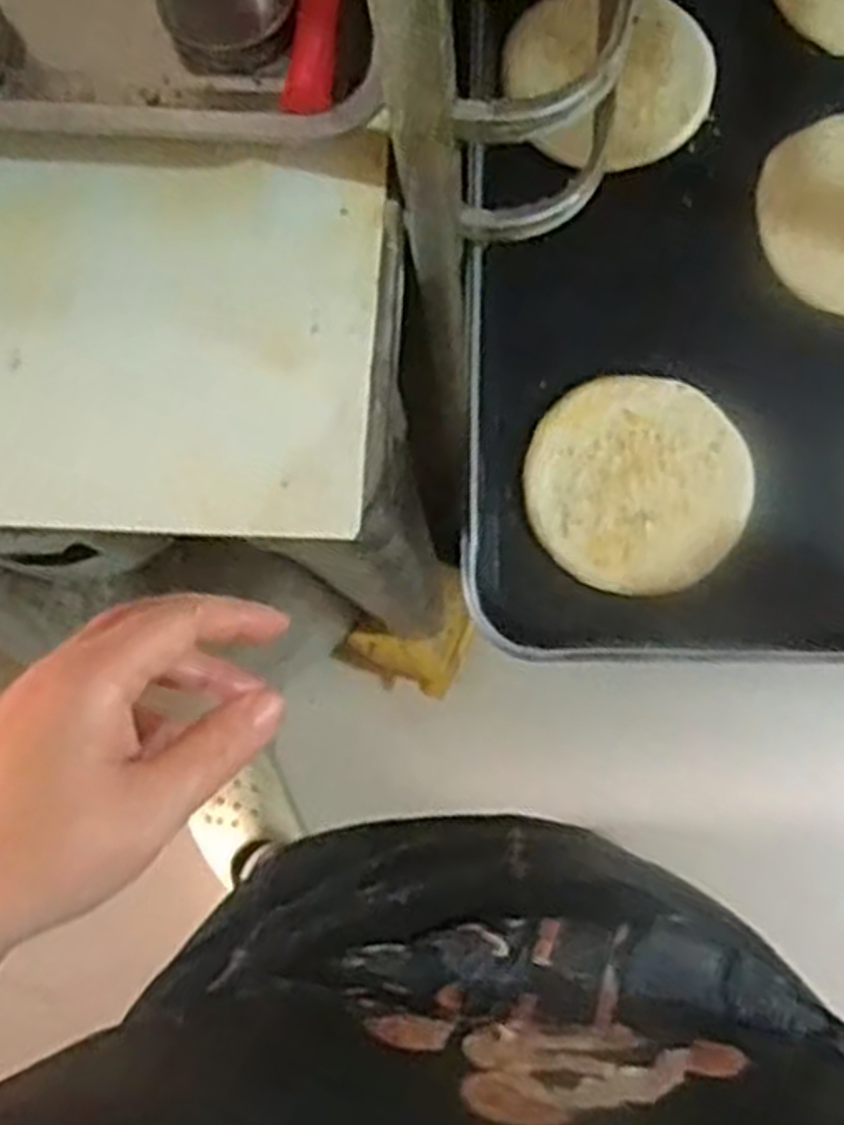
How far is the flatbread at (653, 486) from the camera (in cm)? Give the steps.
Edges: (522, 486), (756, 486)
Real span ≈ 12.7 cm
Apparent span = 756 - 522 = 234 px
Focal length ≈ 1100 px
Depth = focal length * real span / apparent span = 1100 * 12.7 / 234 = 59.7 cm
